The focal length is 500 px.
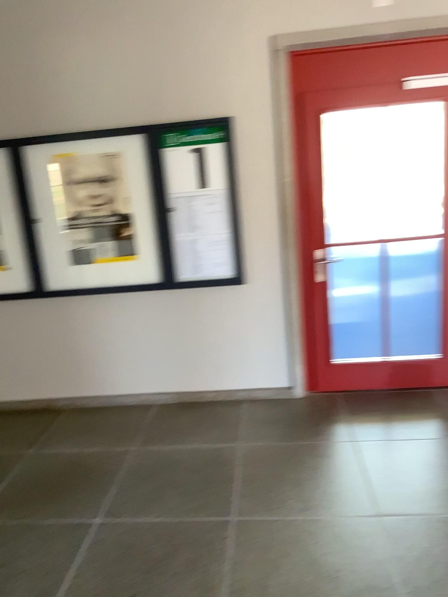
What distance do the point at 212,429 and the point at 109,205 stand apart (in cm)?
171

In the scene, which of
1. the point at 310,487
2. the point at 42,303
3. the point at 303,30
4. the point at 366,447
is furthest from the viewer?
the point at 42,303

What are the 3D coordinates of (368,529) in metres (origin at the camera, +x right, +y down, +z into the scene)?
(0.65, 1.07, 2.24)

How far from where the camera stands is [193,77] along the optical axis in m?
3.29

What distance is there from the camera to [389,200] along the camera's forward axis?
3.38m

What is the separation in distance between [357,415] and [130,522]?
64.2 inches

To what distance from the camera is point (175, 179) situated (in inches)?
136

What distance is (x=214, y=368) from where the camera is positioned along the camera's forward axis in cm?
374

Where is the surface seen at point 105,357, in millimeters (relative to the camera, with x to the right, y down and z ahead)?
(-901, 496, 3807)

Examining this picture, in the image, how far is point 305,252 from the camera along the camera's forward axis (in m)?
3.48

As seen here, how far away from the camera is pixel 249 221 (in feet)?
11.4

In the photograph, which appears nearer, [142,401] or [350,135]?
[350,135]

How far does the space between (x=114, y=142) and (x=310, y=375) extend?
2177mm

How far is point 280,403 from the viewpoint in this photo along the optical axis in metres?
3.58

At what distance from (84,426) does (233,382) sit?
1.11 m

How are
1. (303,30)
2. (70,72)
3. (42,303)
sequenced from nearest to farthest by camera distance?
1. (303,30)
2. (70,72)
3. (42,303)

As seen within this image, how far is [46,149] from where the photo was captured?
11.5 ft

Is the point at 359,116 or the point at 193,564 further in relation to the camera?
the point at 359,116

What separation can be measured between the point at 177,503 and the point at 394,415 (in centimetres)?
156

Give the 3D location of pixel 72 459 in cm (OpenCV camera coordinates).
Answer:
(-92, 102, 304)

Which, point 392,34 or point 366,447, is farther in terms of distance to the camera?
point 392,34

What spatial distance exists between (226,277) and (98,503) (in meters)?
1.70

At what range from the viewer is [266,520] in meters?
2.36
